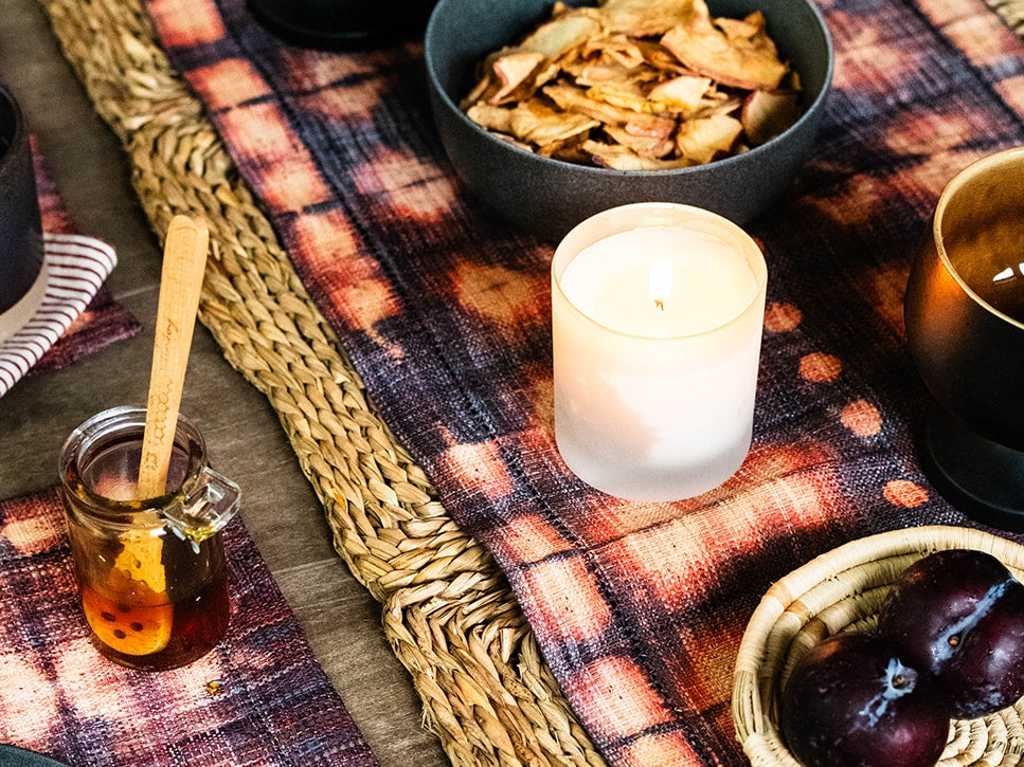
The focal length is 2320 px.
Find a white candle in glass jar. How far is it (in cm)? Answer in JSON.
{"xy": [656, 349], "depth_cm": 78.1}
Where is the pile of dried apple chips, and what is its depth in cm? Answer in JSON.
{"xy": [639, 78], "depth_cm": 90.6}
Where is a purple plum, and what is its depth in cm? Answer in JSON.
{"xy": [966, 629], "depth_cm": 73.3}
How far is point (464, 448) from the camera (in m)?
0.85
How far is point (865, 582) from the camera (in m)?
0.78
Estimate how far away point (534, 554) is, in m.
0.82
